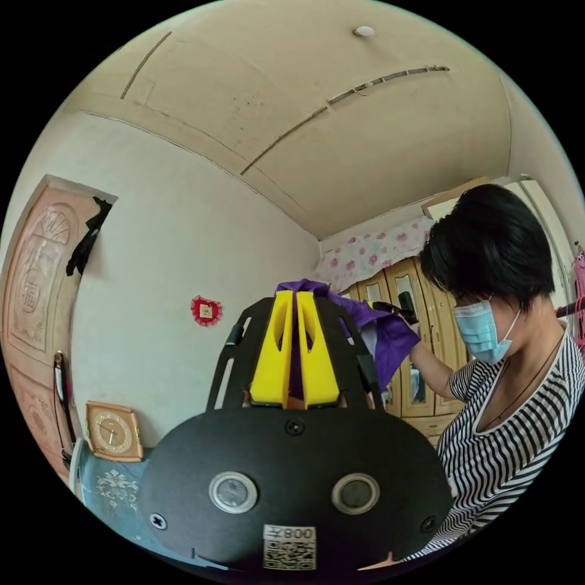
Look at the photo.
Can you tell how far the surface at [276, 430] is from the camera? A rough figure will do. 5 cm
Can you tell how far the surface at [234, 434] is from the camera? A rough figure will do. 4 cm
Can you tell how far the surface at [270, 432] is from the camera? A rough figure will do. 5 cm
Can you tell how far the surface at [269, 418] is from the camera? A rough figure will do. 5 cm
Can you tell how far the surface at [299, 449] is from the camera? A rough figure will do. 4 cm
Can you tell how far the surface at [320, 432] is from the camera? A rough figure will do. 5 cm
